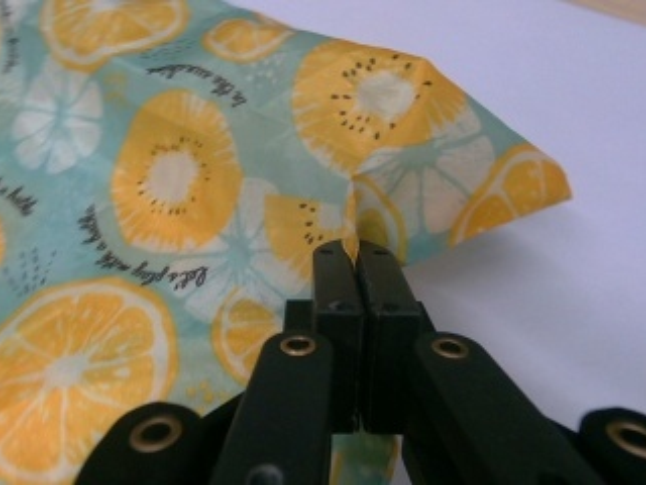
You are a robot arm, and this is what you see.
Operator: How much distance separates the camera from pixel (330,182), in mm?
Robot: ~119 millimetres.
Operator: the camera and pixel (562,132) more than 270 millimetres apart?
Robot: No.
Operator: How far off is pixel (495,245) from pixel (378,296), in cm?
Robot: ~8.1 centimetres.
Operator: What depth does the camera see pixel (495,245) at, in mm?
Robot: ~146 millimetres.
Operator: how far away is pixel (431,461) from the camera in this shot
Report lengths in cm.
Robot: ~6.5 centimetres.
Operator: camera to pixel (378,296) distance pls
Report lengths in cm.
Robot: ~8.0 centimetres.
